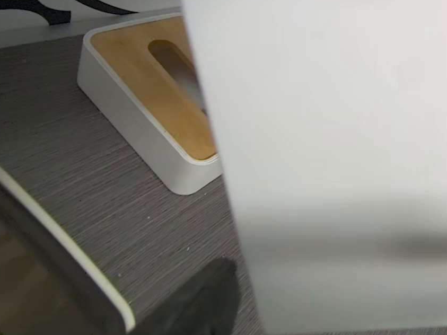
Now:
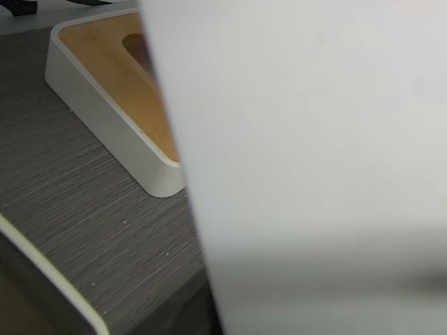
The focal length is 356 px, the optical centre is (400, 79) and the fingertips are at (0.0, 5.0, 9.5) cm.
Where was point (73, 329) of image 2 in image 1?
[102, 314]
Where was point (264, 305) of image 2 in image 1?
[283, 262]
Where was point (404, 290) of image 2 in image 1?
[392, 252]
